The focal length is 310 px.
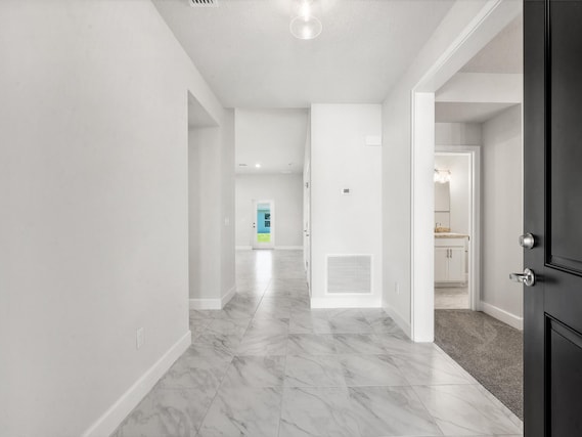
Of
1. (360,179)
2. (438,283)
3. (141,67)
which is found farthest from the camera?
(438,283)

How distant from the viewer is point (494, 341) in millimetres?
2810

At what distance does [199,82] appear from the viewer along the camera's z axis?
10.3 feet

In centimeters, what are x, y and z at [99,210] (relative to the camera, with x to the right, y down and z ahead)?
(-93, -4, 159)

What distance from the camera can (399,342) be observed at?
2812mm

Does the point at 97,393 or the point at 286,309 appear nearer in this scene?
the point at 97,393

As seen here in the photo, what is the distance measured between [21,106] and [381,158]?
137 inches

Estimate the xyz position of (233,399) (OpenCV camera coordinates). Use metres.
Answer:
(-0.35, 1.11, 1.95)

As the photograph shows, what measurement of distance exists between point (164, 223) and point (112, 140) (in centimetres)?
79

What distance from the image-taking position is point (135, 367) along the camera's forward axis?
1.94m

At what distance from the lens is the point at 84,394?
1475 mm

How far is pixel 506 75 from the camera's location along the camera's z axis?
3.20 m

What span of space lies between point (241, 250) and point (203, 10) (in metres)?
9.91

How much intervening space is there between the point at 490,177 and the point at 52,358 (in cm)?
420

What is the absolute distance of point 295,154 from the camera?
7.97 metres

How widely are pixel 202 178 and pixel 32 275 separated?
2.88 metres

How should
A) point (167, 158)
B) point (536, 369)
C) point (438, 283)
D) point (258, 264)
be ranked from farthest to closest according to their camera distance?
point (258, 264) > point (438, 283) > point (167, 158) > point (536, 369)

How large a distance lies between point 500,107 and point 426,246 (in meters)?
1.85

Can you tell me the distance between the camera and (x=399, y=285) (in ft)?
10.6

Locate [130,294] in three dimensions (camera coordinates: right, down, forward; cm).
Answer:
(-93, 44, 187)

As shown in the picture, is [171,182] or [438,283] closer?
[171,182]

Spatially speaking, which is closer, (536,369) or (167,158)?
(536,369)

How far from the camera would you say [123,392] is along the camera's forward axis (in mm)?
1803
